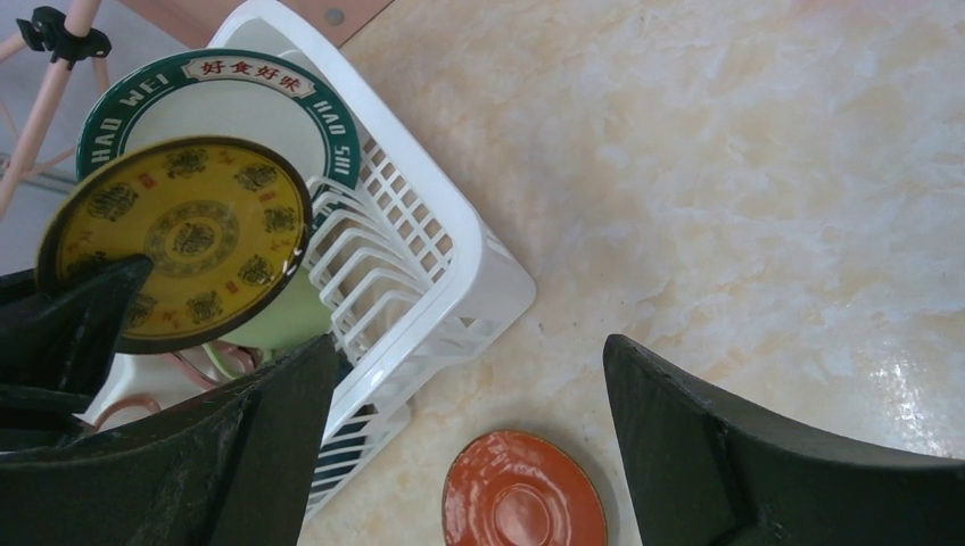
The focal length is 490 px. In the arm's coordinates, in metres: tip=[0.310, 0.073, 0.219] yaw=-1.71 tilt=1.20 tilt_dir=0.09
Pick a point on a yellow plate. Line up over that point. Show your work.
Yellow plate: pixel (196, 201)
Where the gripper would land: (634, 380)
Error right in the picture ≈ -0.197 m
Error up in the picture ≈ 0.098 m
Picture right, in the arm's axes = (cos(yaw), sin(yaw)) = (cos(-1.71), sin(-1.71)) = (-0.139, -0.990)
Picture up, in the arm's axes = (-sin(yaw), cos(yaw)) = (0.990, -0.139)
Move = error right × picture right + error up × picture up = -0.197 × (-0.139, -0.990) + 0.098 × (0.990, -0.139) = (0.124, 0.181) m
New position = tip + move = (0.310, 0.073) + (0.124, 0.181) = (0.434, 0.254) m
Distance to move = √(0.124² + 0.181²) = 0.219 m
Lined up before the move (within 0.02 m)? 0.219 ≥ 0.02, so no
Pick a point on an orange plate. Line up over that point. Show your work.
Orange plate: pixel (520, 501)
Where the gripper would land: (634, 380)
Error right in the picture ≈ -0.078 m
Error up in the picture ≈ -0.078 m
Picture right, in the arm's axes = (cos(yaw), sin(yaw)) = (cos(-1.71), sin(-1.71)) = (-0.139, -0.990)
Picture up, in the arm's axes = (-sin(yaw), cos(yaw)) = (0.990, -0.139)
Move = error right × picture right + error up × picture up = -0.078 × (-0.139, -0.990) + (-0.078) × (0.990, -0.139) = (-0.066, 0.088) m
New position = tip + move = (0.310, 0.073) + (-0.066, 0.088) = (0.244, 0.161) m
Distance to move = √((-0.066)² + 0.088²) = 0.110 m
Lined up before the move (within 0.02 m)? 0.110 ≥ 0.02, so no
